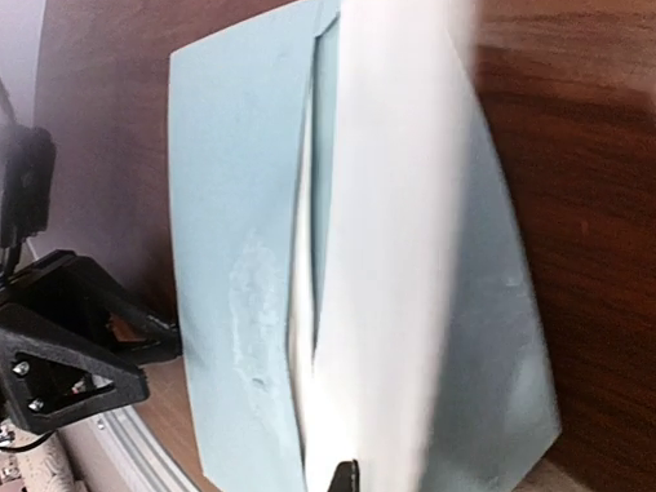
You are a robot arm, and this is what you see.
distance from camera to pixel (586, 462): 8.3 cm
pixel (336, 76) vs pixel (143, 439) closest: pixel (336, 76)
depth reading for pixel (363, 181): 11.4 cm
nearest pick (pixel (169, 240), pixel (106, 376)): pixel (106, 376)
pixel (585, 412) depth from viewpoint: 8.3 cm
